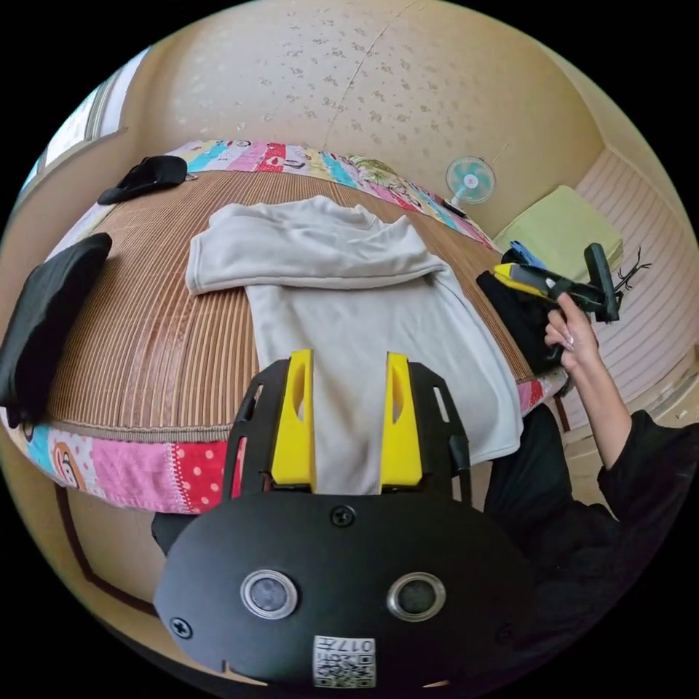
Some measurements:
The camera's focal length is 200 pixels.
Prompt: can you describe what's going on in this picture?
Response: someone in dark clothes is at a bed covered with a brown slatted mat, holding a gripper with yellow jaws, while another gripper with yellow jaws fills the front of the view. a light grey garment is spread out on the mat, with dark items around it. the room has patterned wallpaper and a window on the left.

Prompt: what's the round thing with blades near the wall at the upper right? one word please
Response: fan

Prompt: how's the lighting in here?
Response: bright enough, soft indoor daylight

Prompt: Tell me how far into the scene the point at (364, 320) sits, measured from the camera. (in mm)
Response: 296

